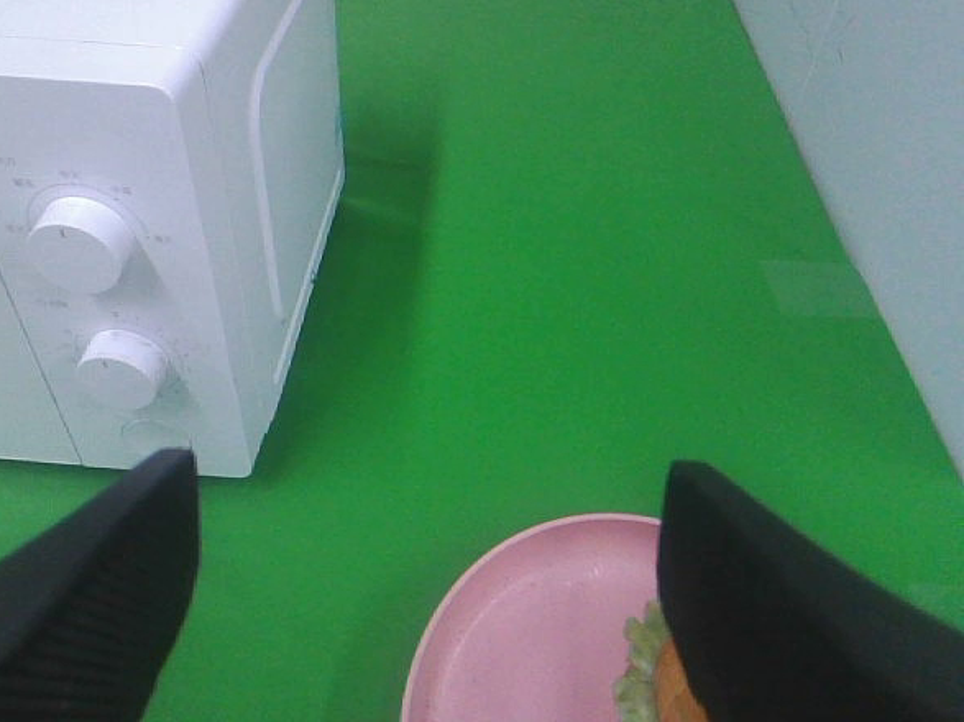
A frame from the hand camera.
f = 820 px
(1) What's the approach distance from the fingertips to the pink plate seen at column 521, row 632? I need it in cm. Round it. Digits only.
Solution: 21
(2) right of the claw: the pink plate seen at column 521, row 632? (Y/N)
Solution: Y.
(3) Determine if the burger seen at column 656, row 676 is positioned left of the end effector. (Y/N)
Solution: N.
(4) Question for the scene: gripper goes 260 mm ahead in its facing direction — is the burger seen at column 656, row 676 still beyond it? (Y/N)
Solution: N.
